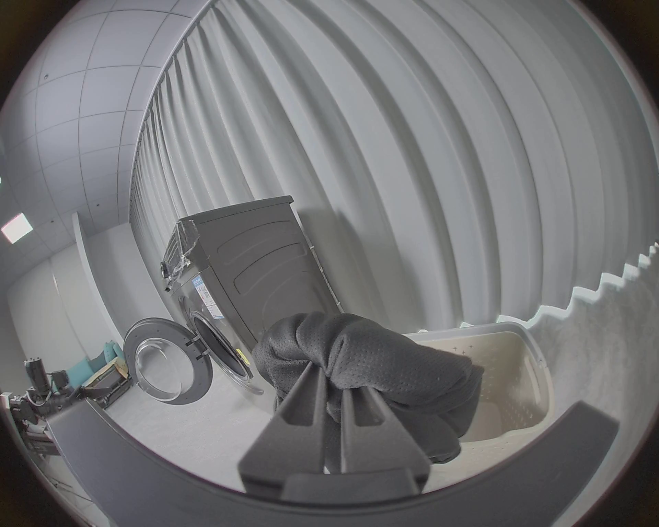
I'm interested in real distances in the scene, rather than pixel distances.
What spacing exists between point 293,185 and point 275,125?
308 mm

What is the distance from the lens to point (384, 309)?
822 millimetres

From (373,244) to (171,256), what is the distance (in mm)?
681

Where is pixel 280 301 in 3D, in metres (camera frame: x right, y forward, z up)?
(-0.139, 0.485, -0.109)

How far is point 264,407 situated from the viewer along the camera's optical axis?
2.090 feet

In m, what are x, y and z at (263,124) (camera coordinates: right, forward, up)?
(-0.305, 0.657, 0.634)

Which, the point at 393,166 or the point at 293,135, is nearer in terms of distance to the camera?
the point at 393,166

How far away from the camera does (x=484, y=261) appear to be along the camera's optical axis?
523 millimetres

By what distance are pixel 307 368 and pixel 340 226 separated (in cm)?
75.5

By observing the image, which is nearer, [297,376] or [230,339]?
[297,376]

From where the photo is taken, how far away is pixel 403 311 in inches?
30.75

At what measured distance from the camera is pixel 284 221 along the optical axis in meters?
0.578

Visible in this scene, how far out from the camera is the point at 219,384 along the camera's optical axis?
3.381 feet

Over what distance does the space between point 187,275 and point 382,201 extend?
27.72 inches

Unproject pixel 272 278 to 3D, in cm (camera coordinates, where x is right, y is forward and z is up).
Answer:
(-16.0, 48.4, -4.3)

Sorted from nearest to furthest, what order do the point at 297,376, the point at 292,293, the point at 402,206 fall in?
the point at 297,376, the point at 292,293, the point at 402,206

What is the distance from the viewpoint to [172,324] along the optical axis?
587 millimetres

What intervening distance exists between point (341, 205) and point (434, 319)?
2.191ft

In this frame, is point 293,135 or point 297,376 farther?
point 293,135

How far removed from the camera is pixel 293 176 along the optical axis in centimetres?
72.7

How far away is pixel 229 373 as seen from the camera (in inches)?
25.99

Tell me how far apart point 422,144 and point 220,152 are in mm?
1053

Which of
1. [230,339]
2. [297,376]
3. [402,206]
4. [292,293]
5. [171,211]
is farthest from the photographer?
[171,211]
